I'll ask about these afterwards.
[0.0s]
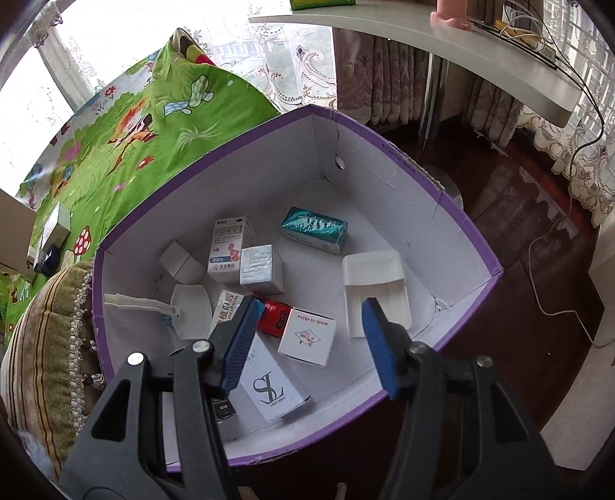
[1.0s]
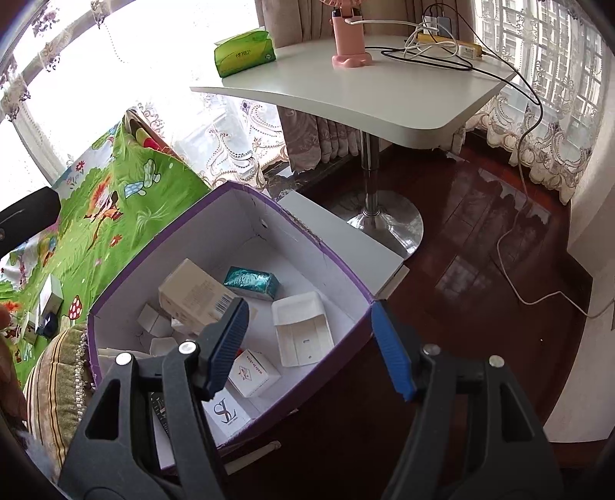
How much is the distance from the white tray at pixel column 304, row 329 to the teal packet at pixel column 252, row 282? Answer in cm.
9.0 cm
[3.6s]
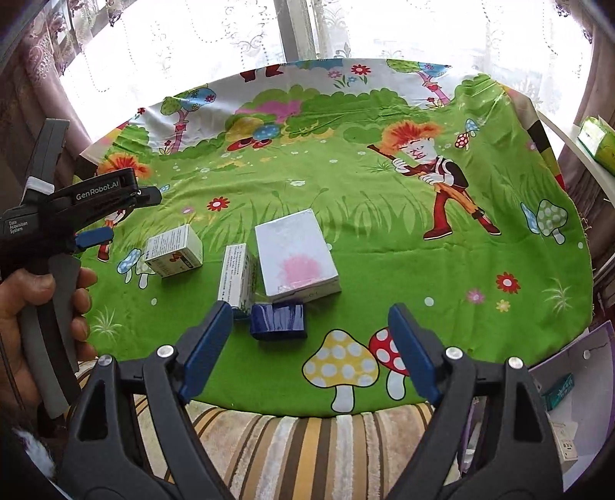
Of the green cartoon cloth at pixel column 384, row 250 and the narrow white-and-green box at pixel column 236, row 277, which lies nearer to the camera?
the narrow white-and-green box
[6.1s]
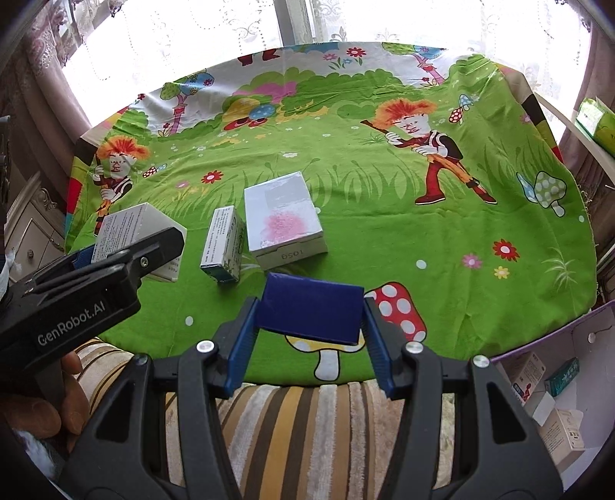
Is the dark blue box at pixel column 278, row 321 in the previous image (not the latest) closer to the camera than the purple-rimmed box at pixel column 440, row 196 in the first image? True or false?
false
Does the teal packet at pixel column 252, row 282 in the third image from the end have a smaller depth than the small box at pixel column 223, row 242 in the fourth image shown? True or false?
false
